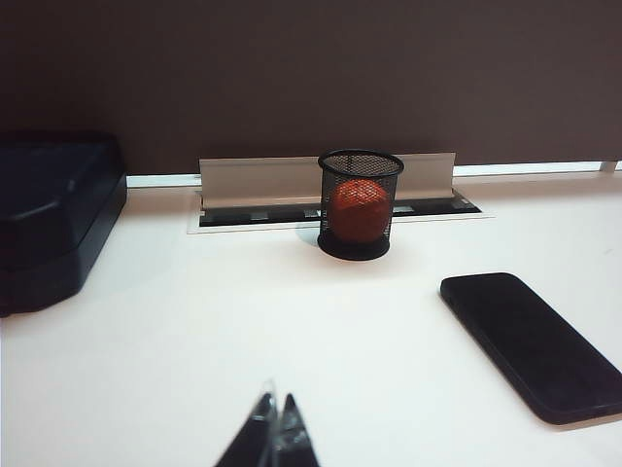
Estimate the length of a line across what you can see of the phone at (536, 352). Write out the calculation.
Physical size ≈ 16.1 cm
Opposite edges: (461, 276), (600, 416)
Size in pixels = √((600 - 461)² + (416 - 276)²) = 197 px
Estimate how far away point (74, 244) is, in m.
0.385
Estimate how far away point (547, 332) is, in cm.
36.0
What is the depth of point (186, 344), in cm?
34.7
